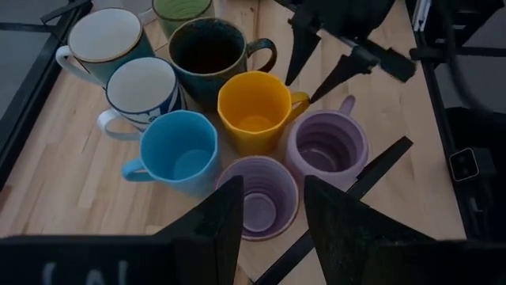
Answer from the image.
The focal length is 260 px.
Sideways adjustment for the blue mug at (181, 150)?
[a] 114 mm right
[b] 114 mm left
Answer:
b
Along the direction of approach, how far does the blue mug at (181, 150) lie ahead of the tips?
[a] 139 mm
[b] 405 mm
[c] 237 mm
[d] 81 mm
Answer:
c
